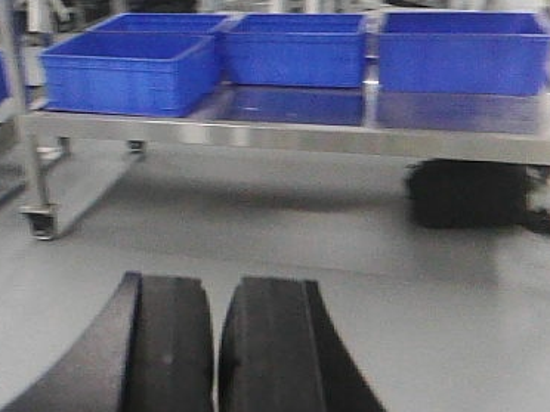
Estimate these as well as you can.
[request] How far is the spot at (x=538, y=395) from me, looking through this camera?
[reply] Approx. 155 cm.
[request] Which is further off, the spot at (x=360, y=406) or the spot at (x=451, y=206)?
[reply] The spot at (x=451, y=206).
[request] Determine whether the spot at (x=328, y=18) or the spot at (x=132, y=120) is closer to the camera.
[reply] The spot at (x=132, y=120).
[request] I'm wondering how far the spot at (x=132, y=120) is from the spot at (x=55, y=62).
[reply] Approx. 29 cm.
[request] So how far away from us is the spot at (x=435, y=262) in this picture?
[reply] Approx. 201 cm.
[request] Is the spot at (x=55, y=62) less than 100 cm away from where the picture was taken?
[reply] No.
